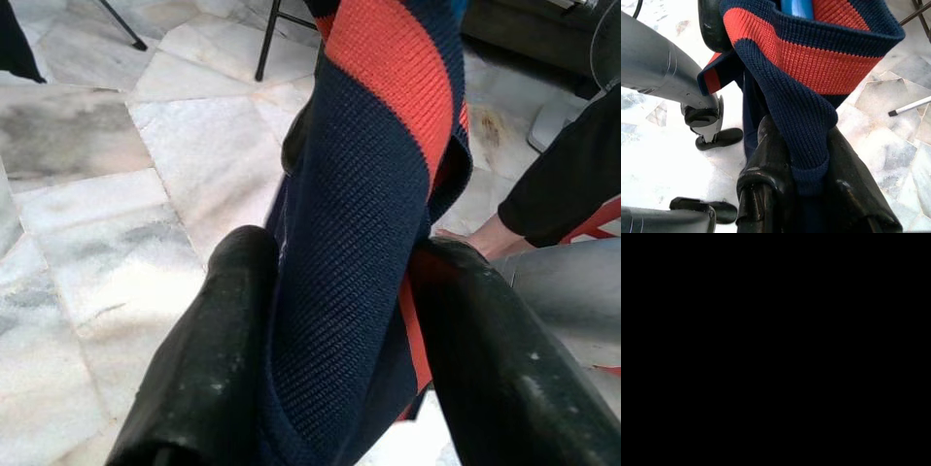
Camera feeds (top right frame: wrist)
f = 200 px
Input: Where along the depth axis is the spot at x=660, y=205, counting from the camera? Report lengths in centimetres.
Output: 71.3 cm, roughly.
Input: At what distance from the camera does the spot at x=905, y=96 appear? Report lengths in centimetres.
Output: I'd say 97.0 cm.
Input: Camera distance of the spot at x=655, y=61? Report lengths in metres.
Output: 0.264 m or so.
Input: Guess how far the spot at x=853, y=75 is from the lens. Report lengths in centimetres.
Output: The camera is 6.4 cm from the spot at x=853, y=75.
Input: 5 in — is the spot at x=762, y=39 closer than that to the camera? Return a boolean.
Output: true
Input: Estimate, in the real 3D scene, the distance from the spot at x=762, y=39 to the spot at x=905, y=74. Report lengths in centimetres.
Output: ~120.0 cm
